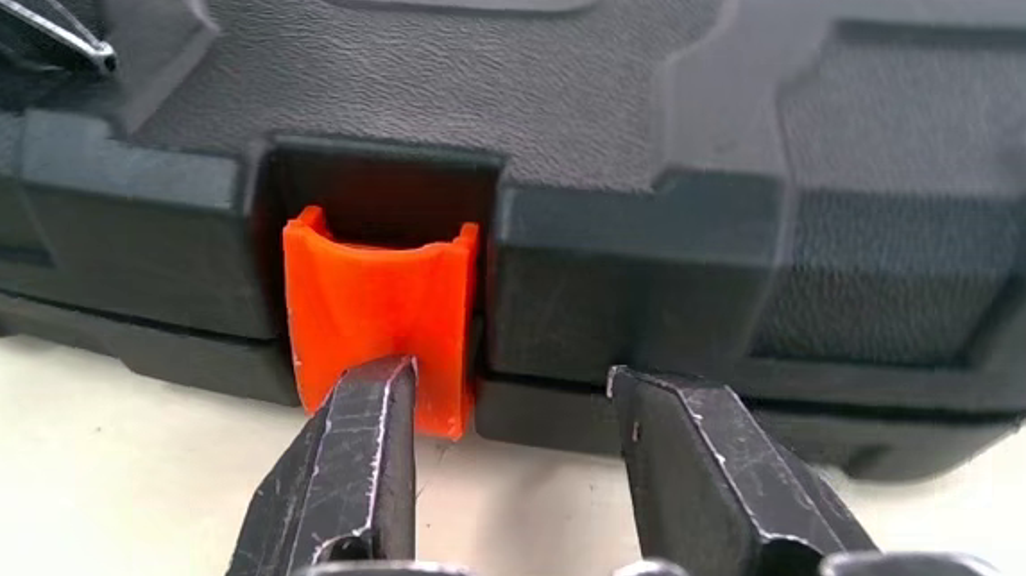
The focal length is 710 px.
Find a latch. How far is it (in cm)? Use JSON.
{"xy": [373, 301], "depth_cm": 10.1}
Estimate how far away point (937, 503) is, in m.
0.134
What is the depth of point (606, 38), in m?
0.114
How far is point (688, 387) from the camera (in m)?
0.091
